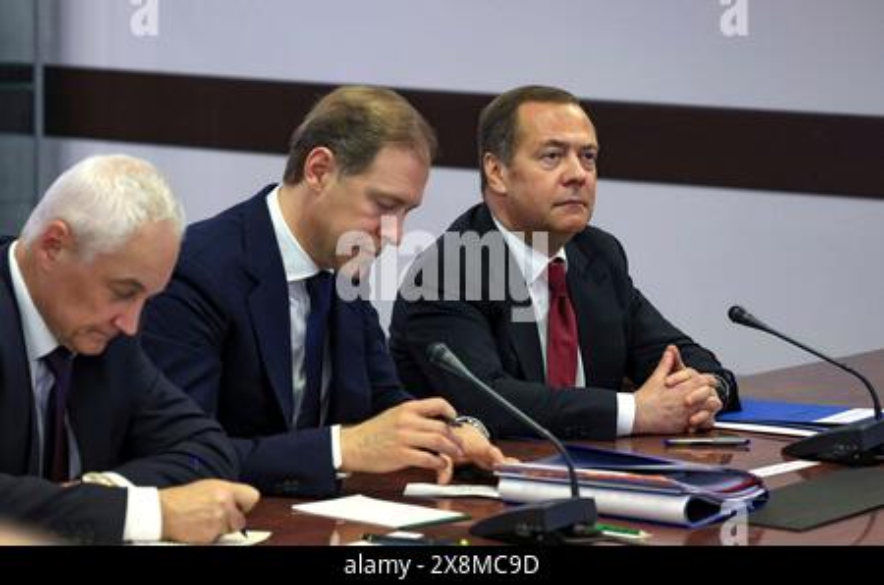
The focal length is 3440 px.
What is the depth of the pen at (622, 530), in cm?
505.7
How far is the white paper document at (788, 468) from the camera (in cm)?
622.7
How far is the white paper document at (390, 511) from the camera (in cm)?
525.8
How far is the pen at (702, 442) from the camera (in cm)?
671.5
